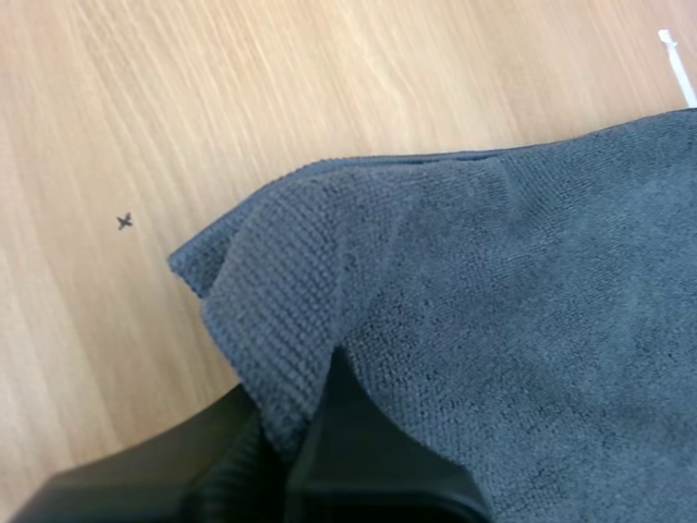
Question: what depth is the small pen cross at x=124, y=221 at
A rough figure will do.
Answer: 13 cm.

Question: Let me check the distance from pixel x=239, y=315 to the small pen cross at x=124, y=221. A rough figure will do.
Answer: 6 cm.

Question: Depth estimate for pixel x=650, y=421, please. A rough figure will do.
Answer: 18 cm.

Question: How much depth separates pixel x=239, y=315 from pixel x=493, y=426? A rough figure will do.
Answer: 5 cm.

Question: Of the two, pixel x=95, y=241 and pixel x=325, y=360, which is closest to the camera?
Answer: Pixel x=325, y=360.

Question: Depth to pixel x=160, y=131, please. A rough figure will do.
Answer: 14 cm.

